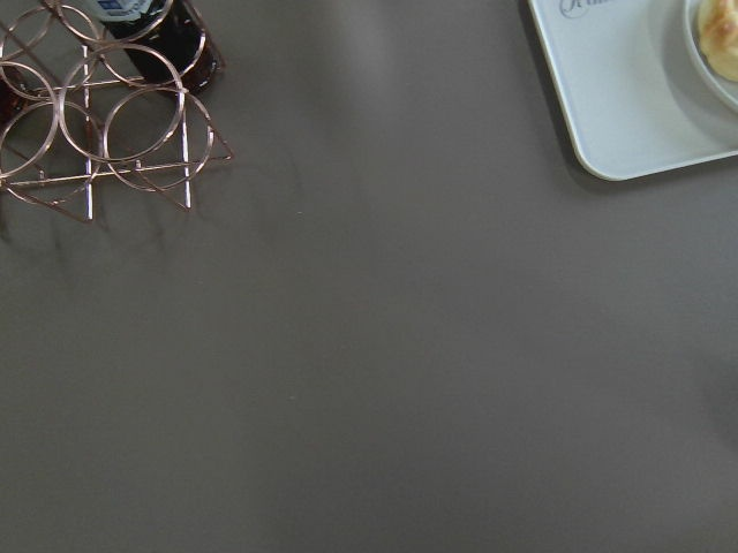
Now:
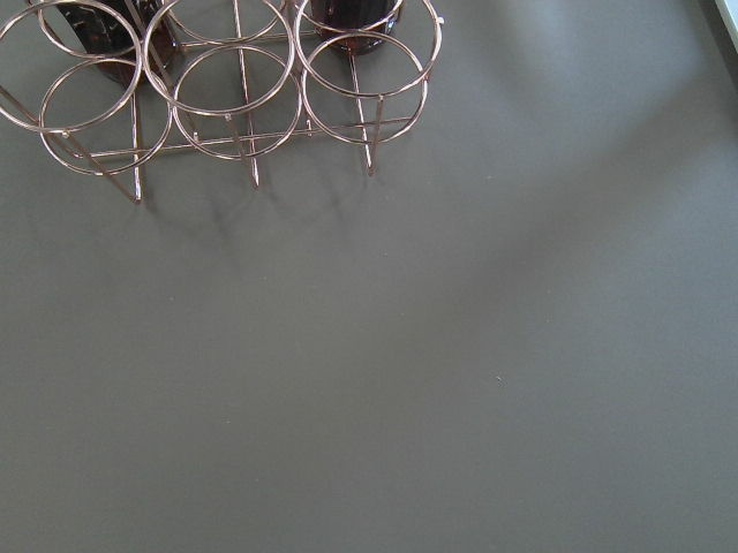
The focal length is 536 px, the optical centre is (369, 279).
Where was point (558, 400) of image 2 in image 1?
[279, 426]
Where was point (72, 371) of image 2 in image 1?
out of view
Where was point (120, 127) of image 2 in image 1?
out of view
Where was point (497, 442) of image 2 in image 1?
[217, 460]
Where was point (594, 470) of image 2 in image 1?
[302, 492]
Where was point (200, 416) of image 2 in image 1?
out of view
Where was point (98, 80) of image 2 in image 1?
out of view
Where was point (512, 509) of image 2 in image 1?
[222, 520]
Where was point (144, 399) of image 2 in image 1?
out of view
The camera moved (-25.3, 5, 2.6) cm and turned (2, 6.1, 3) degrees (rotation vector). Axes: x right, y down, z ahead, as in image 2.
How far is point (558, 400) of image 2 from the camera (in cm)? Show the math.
Match in image 1: (279, 426)
Lens distortion: small
Without the rotation = (279, 426) rotated by (-2, -6.1, -3) degrees = (226, 456)
Disparity in x = 226 - 558 = -332 px
Pixels from centre = 226 - 369 = -143 px
Depth = (focal length × move right - pixels from centre × move ahead) / disparity = (536 × (-25.3) - (-143) × 2.6) / (-332) = (-13560.8 - (-371.8)) / (-332) = -13189 / (-332) = 39.7 cm
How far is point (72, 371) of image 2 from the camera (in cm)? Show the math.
Match in image 1: out of view, so can't triangulate
Depth by eye ≈ 38.0 cm
